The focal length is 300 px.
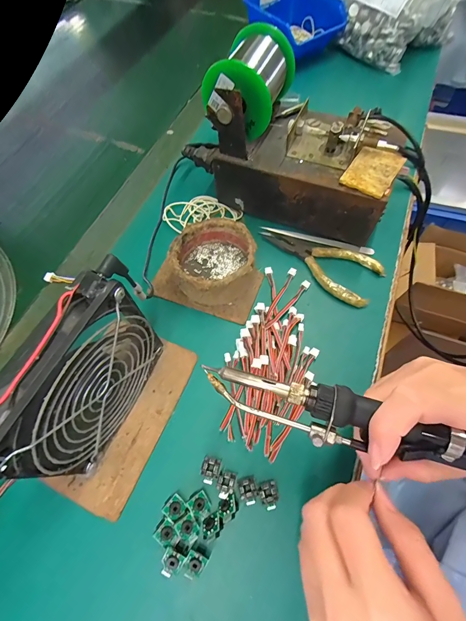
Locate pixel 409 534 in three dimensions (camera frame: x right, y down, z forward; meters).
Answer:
(0.096, 0.122, 0.165)

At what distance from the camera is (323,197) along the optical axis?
30.0cm

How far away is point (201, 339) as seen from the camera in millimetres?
298

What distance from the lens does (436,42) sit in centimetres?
50.6

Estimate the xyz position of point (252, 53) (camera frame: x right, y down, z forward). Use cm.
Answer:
(2.0, -26.1, 30.9)

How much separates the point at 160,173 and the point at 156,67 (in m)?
0.442

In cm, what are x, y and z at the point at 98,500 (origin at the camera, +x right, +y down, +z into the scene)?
(-10.5, 14.8, 23.7)

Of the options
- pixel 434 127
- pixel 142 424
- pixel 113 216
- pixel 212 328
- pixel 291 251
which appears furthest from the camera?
pixel 434 127

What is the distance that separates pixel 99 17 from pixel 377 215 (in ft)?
3.260

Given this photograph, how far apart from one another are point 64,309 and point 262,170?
22.6cm

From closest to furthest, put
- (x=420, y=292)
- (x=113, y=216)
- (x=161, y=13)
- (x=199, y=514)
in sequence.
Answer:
(x=199, y=514) → (x=113, y=216) → (x=420, y=292) → (x=161, y=13)

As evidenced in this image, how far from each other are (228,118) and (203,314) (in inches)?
7.21

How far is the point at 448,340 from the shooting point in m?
0.656

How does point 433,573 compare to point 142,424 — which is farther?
point 142,424

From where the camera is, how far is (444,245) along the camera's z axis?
2.671 feet

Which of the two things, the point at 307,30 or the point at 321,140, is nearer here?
the point at 321,140

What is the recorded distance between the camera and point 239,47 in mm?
308

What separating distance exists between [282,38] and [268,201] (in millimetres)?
145

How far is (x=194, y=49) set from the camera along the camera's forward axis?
0.588m

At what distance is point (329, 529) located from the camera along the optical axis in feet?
0.524

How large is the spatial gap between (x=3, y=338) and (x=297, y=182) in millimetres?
332

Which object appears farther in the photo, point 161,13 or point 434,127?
point 434,127

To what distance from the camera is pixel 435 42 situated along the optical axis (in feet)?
1.660
